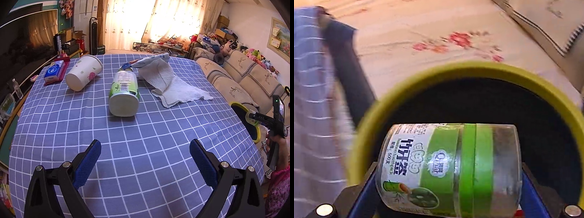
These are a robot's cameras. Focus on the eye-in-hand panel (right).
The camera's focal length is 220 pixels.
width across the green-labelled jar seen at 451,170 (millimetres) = 51
